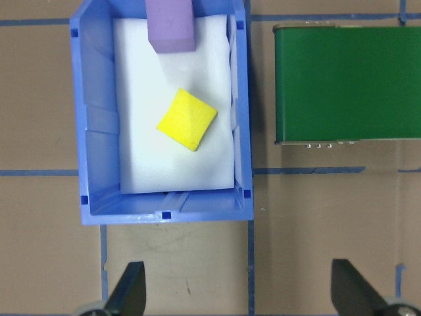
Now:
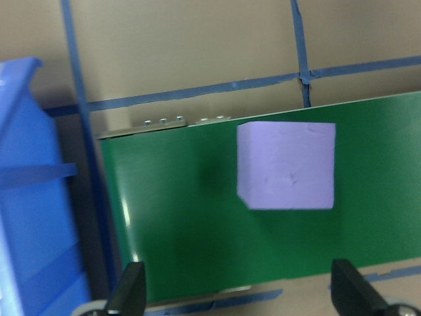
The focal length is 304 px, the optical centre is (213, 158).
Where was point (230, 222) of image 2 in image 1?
[354, 93]
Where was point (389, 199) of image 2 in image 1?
out of view
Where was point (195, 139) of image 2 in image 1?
[340, 35]
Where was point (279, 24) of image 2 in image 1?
out of view
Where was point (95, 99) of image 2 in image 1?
[256, 12]
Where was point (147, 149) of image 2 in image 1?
[308, 38]
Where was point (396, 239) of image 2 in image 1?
out of view
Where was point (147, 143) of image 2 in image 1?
[309, 34]
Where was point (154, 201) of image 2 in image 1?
[307, 72]
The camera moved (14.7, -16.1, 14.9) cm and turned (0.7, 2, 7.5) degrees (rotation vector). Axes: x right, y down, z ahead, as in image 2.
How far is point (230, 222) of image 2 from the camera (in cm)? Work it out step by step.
Match in image 1: (354, 93)
Lens distortion: small
With the camera's turn undone = (354, 93) rotated by (-0.7, -2, -7.5) degrees = (332, 81)
Shift in y = 81 - 222 = -141 px
Pixels from centre = 81 - 158 = -77 px
Depth = (focal length * move down - pixels from centre * move ahead) / shift = (304 * (-16.1) - (-77) * 14.9) / (-141) = (-4894.4 - (-1147.3)) / (-141) = -3747.1 / (-141) = 26.6 cm
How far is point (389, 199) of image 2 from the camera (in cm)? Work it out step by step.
Match in image 1: out of view, so can't triangulate
Estimated depth ≈ 26.5 cm
